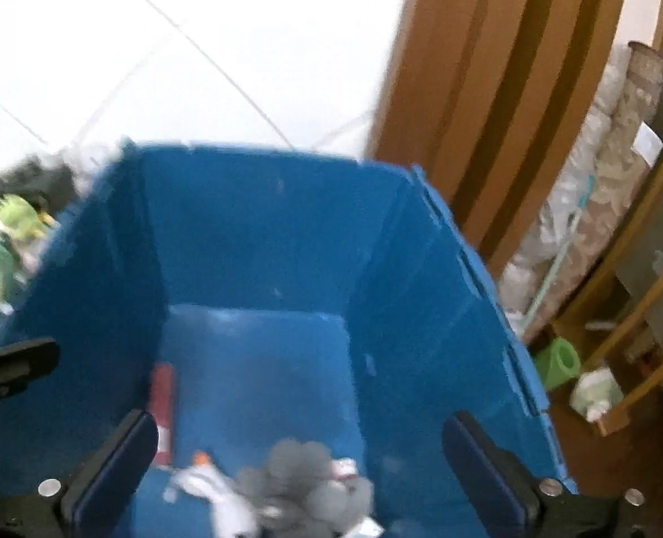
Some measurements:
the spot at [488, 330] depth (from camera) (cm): 27.6
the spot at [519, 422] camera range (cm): 21.5
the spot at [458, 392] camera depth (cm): 29.3
